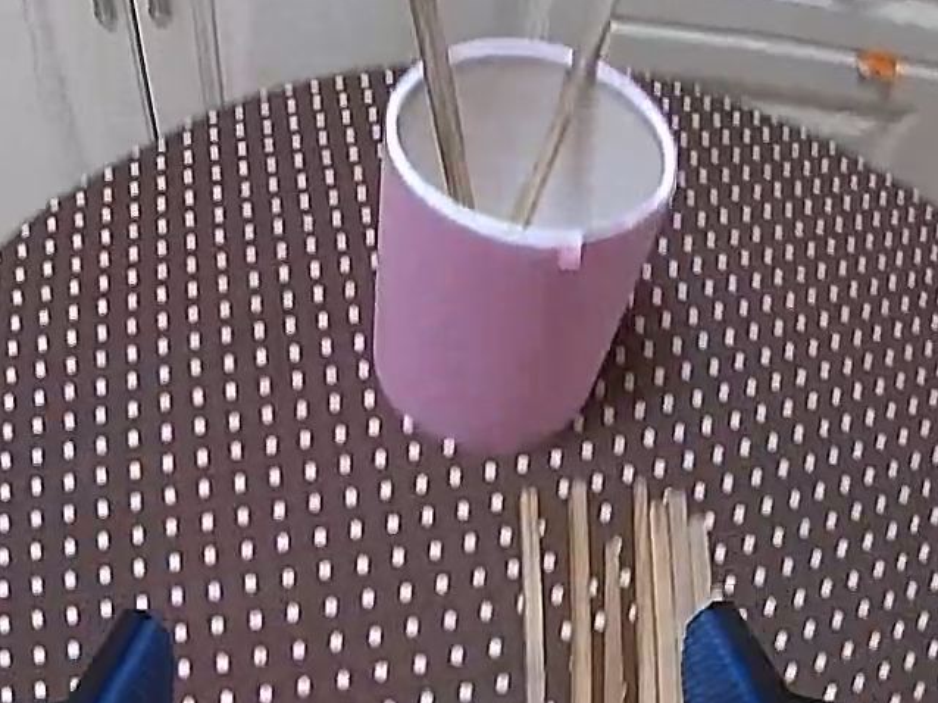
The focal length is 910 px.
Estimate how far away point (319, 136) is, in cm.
38.0
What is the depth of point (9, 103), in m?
0.76
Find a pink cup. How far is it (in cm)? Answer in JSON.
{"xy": [499, 319], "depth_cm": 24.4}
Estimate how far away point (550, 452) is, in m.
0.31
